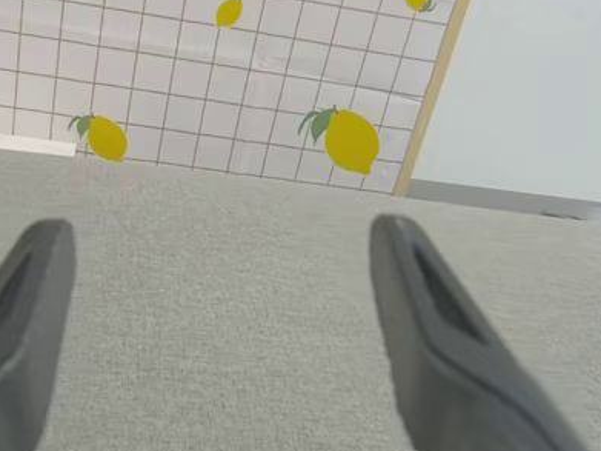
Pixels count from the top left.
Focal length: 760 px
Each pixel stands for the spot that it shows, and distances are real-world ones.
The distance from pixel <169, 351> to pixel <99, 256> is 0.078 m.
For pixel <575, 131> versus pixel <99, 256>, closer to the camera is pixel <99, 256>.
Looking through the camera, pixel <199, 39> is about 0.951 m away.
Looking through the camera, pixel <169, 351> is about 0.329 m away.
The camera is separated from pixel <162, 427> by 0.291 m.
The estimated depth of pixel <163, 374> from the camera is 0.316 m.
